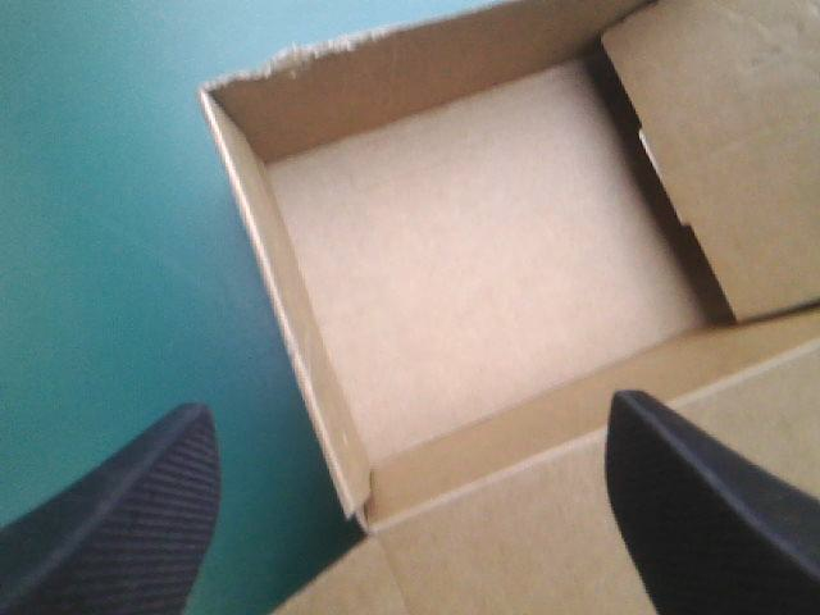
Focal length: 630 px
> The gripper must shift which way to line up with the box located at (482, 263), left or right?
right
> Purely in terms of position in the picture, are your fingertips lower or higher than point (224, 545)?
higher
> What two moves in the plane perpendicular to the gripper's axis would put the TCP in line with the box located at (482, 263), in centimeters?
right 4.3 cm, down 4.6 cm
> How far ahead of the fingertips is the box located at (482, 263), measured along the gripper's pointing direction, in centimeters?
about 22.9 cm
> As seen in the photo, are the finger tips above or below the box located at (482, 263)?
below
